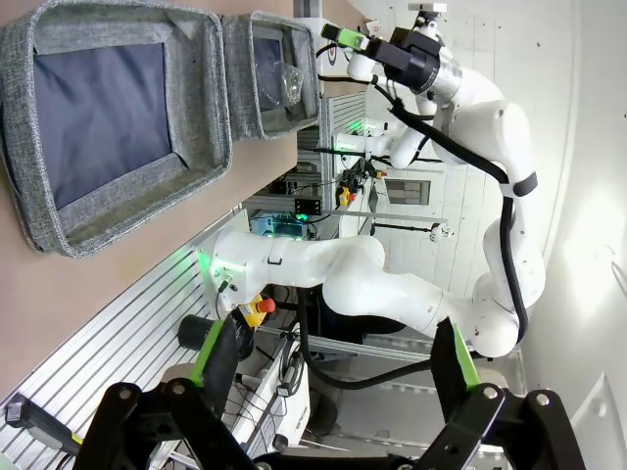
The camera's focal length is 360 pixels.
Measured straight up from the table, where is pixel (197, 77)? 3.6 cm
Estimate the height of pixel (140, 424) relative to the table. 26.7 cm
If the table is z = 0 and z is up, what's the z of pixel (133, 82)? 0.0 cm
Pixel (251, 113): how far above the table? 6.6 cm
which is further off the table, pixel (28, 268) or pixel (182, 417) Pixel (182, 417)
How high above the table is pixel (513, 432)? 37.3 cm
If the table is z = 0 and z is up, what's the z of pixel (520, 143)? 48.0 cm
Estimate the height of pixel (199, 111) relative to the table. 3.7 cm
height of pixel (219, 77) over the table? 6.9 cm
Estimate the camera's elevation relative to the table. 33.1 cm
